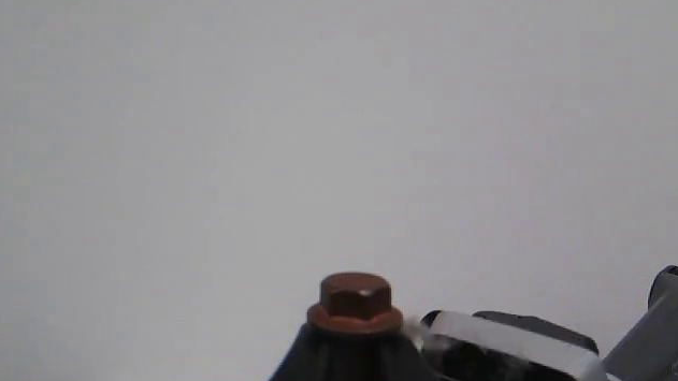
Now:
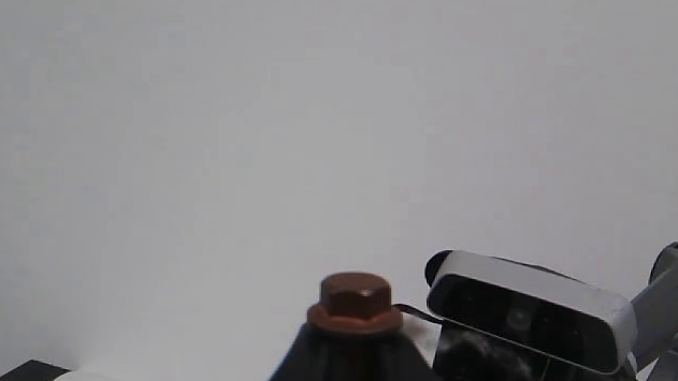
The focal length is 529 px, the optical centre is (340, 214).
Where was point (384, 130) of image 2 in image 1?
[383, 172]
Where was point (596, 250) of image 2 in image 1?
[596, 278]
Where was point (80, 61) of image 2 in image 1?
[91, 121]
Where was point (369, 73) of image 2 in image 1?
[366, 119]
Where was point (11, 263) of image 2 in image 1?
[28, 316]
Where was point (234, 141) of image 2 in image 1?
[241, 188]
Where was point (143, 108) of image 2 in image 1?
[153, 162]
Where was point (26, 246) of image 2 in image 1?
[42, 299]
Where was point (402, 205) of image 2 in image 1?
[405, 243]
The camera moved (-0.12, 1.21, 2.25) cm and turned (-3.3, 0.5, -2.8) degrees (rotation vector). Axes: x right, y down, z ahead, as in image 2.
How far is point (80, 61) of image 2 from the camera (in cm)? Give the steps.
Same point in image 1: (91, 121)
Lens distortion: small
Without the rotation = (91, 121) rotated by (3.3, -0.5, 2.8) degrees = (88, 76)
Disparity in y = 76 - 61 = 15 px
Pixels from centre = 76 - 214 = -138 px
Depth = (focal length * move down - pixels from centre * move ahead) / disparity = (529 * 1.21 - (-138) * 2.25) / 15 = (640.09 - (-310.5)) / 15 = 950.59 / 15 = 63.4 cm
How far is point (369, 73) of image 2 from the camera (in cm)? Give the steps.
Same point in image 1: (366, 119)
Lens distortion: small
Without the rotation = (366, 119) rotated by (3.3, -0.5, 2.8) degrees = (367, 89)
Disparity in y = 89 - 73 = 16 px
Pixels from centre = 89 - 214 = -125 px
Depth = (focal length * move down - pixels from centre * move ahead) / disparity = (529 * 1.21 - (-125) * 2.25) / 16 = (640.09 - (-281.25)) / 16 = 921.34 / 16 = 57.6 cm
